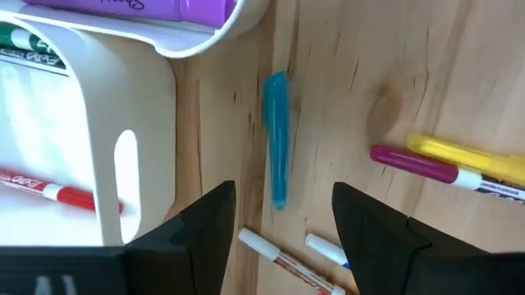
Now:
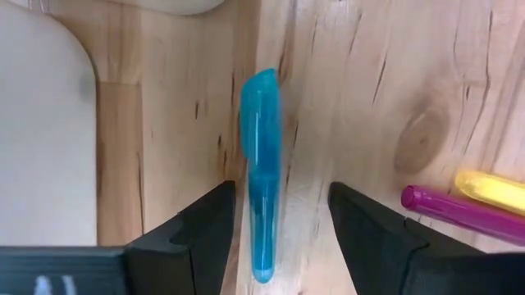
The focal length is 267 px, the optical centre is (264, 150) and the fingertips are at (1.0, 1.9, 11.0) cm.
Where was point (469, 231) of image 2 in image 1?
[419, 176]
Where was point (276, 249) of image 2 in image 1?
[288, 187]
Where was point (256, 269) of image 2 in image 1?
[275, 199]
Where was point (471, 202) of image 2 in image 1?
[420, 157]
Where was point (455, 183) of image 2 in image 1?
[409, 142]
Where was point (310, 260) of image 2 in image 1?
[312, 193]
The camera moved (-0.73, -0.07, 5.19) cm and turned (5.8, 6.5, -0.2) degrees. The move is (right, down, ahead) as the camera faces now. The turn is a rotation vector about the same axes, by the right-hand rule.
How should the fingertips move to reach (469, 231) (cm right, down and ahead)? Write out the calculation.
Match in image 1: (419, 176)
Lens distortion: small
Corrected for the turn = (419, 176) rotated by (-5.8, -6.5, 0.2) degrees = (383, 202)
Disparity in x = 383 - 469 = -86 px
Pixels from centre = 383 - 264 = 119 px
Depth = (focal length · move right - pixels from centre · move ahead) / disparity = (267 · (-0.73) - 119 · 5.19) / (-86) = (-194.91 - 617.61) / (-86) = -812.52 / (-86) = 9.4 cm
Right of the camera = (x - centre x) · depth / focal length = (469 - 264) · 9.4 / 267 = 7.2 cm
Down from the camera = (y - centre y) · depth / focal length = (231 - 150) · 9.4 / 267 = 2.9 cm
From the fingertips = (right, down, depth) - fingertips = (7.2, 2.9, 9.4) - (1.0, 1.9, 11.0) = (6.2, 1.0, -1.6) cm
Between the fingers? no
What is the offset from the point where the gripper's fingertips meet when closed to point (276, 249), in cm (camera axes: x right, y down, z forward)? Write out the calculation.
Match in image 1: (288, 187)
Lens distortion: small
Corrected for the turn = (288, 187) rotated by (-5.8, -6.5, 0.2) degrees = (258, 215)
Disparity in y = 215 - 249 = -34 px
Pixels from centre = 215 - 150 = 65 px
Depth = (focal length · move down - pixels from centre · move ahead) / disparity = (267 · (-0.07) - 65 · 5.19) / (-34) = (-18.69 - 337.35) / (-34) = -356.04 / (-34) = 10.5 cm
Right of the camera = (x - centre x) · depth / focal length = (276 - 264) · 10.5 / 267 = 0.5 cm
Down from the camera = (y - centre y) · depth / focal length = (249 - 150) · 10.5 / 267 = 3.9 cm
From the fingertips = (right, down, depth) - fingertips = (0.5, 3.9, 10.5) - (1.0, 1.9, 11.0) = (-0.5, 2.0, -0.5) cm
Between the fingers? maybe
